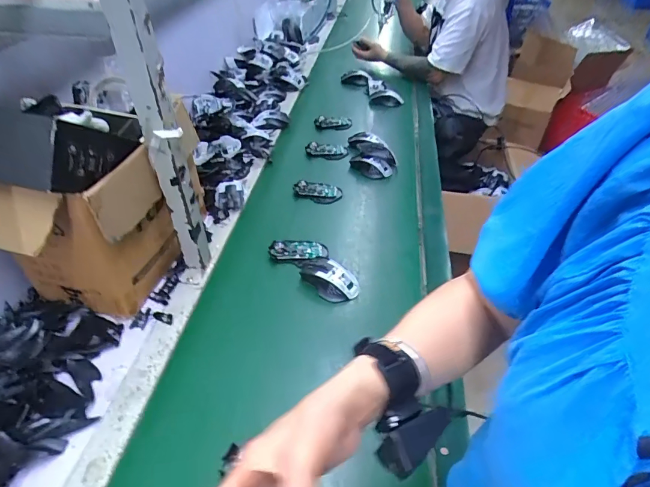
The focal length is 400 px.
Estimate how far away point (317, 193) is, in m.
0.949
